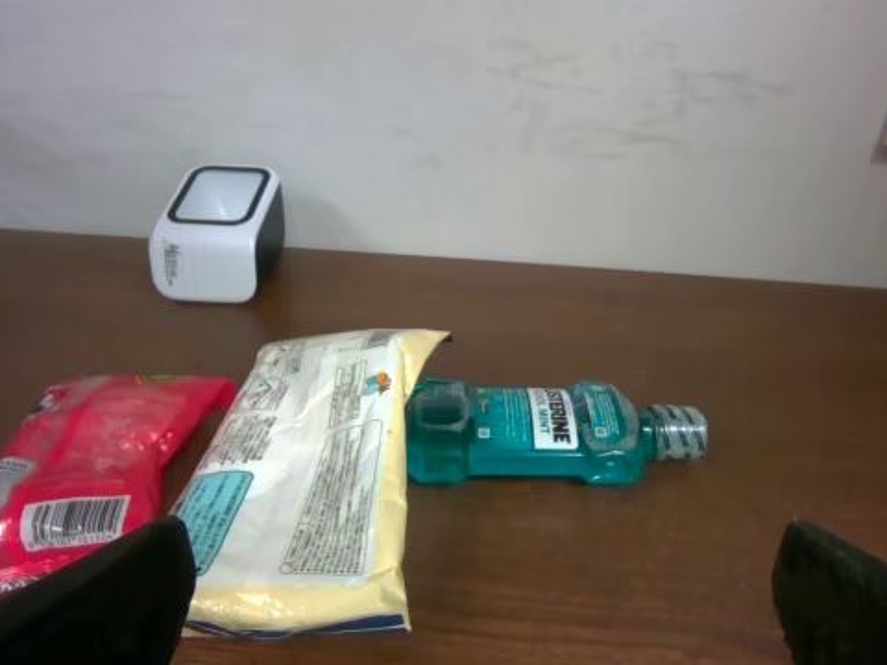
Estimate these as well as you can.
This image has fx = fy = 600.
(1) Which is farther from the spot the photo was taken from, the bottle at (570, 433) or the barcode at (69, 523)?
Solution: bottle
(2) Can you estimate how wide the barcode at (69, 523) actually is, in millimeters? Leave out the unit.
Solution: 22
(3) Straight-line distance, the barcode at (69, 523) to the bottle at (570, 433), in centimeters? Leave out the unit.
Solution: 24.4
